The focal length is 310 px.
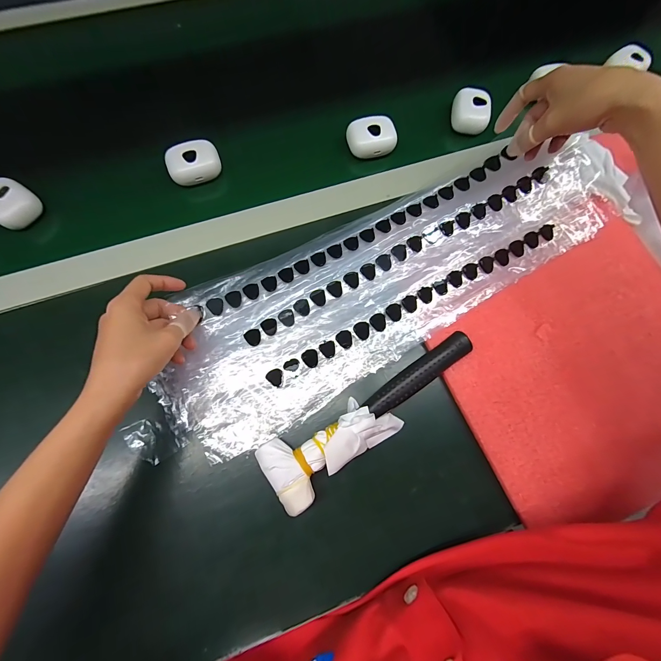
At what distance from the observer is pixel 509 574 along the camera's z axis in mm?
195

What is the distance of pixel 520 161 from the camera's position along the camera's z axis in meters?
0.331

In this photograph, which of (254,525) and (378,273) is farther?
(378,273)

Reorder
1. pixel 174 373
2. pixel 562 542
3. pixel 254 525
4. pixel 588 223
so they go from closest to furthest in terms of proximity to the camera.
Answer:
pixel 562 542 < pixel 254 525 < pixel 174 373 < pixel 588 223

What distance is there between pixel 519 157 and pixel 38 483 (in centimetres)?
48.3

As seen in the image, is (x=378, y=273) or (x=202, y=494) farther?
(x=378, y=273)

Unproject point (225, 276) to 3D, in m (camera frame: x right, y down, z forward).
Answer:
(-0.110, -0.056, 0.329)

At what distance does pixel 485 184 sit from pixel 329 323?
0.225 meters

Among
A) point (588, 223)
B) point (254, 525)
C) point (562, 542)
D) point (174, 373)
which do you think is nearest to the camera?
point (562, 542)

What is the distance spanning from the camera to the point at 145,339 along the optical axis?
235 mm

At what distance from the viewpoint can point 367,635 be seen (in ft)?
0.645

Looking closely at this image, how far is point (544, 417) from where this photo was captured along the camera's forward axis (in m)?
0.293

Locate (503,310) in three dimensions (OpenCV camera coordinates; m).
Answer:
(0.178, -0.020, 0.322)

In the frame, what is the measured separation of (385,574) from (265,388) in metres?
0.185

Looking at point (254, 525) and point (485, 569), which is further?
point (254, 525)

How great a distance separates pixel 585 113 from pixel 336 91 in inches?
28.58

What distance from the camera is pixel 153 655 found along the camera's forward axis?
0.778 ft

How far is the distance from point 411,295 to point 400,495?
0.618 ft

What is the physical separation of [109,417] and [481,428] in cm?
30.2

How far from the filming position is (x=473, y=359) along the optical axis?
30.8 cm

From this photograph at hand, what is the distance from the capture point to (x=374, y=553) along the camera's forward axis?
0.868 ft

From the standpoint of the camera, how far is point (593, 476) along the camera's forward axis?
0.277 m

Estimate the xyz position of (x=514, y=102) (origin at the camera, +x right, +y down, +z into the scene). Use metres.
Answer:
(0.187, -0.233, 0.319)
